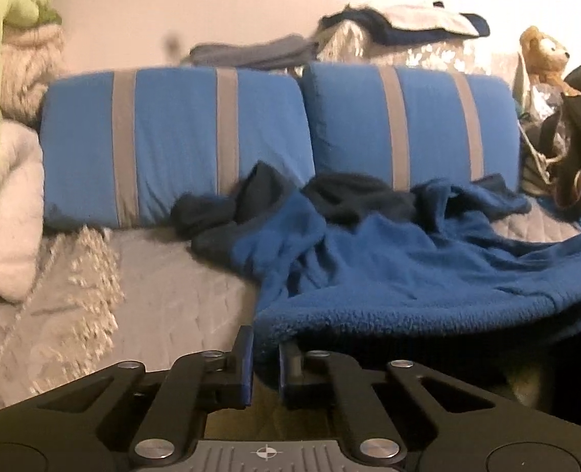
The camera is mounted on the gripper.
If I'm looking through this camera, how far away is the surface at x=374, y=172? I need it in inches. 31.4 in
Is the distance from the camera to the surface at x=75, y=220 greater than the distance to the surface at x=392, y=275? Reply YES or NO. YES
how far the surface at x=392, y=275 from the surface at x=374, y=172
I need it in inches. 13.4 in
